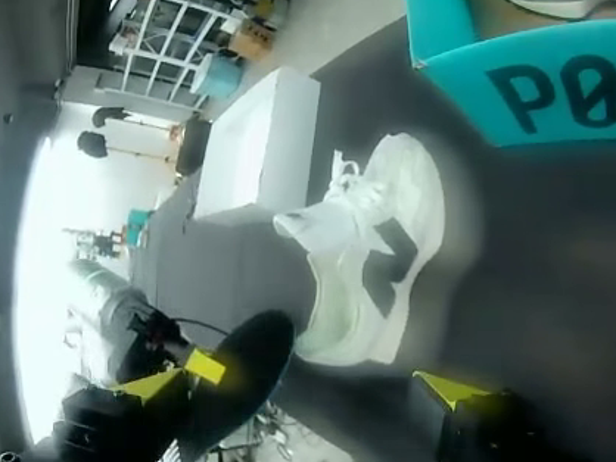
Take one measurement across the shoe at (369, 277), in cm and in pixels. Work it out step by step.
Real size: about 24.6 cm
Opposite edges: (351, 163), (384, 362)
Size in the image = sqrt((384 - 351)^2 + (362 - 163)^2) = 202 px
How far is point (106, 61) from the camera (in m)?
3.44
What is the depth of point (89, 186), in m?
3.64
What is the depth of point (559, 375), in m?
0.20
